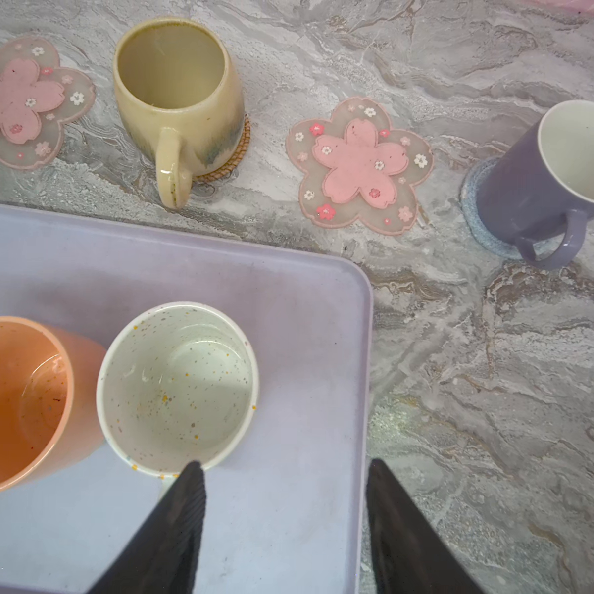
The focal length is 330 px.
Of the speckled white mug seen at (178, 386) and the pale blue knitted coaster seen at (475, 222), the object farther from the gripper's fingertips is the pale blue knitted coaster.
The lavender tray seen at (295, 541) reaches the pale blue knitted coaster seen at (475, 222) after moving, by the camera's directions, 7 inches right, 9 inches up and 3 inches forward.
